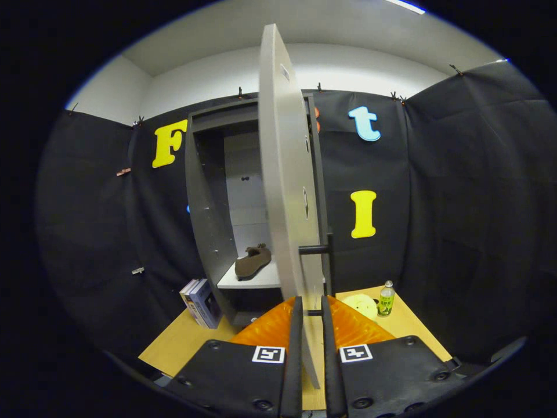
whether the grey shoe cabinet seen at <204, 203> is farther from the viewer than the orange mat seen at <267, 328>
yes
What's nearer the camera in this picture, the white shelf seen at <256, 282> or the spot at pixel <278, 309>?
the spot at pixel <278, 309>
What is the distance between the camera and the green bottle seen at <386, 298>?
56.2cm
Please report the distance between the lens and the spot at pixel <376, 110>.
87.1cm
Of the spot at pixel <259, 203> and the spot at pixel <408, 194>, which sits deeper in the scene?
the spot at pixel <408, 194>
nearer the camera? the spot at pixel <404, 298> or the spot at pixel <203, 179>
the spot at pixel <203, 179>
How far from the camera would you say the spot at pixel <355, 286> is?
101.1cm
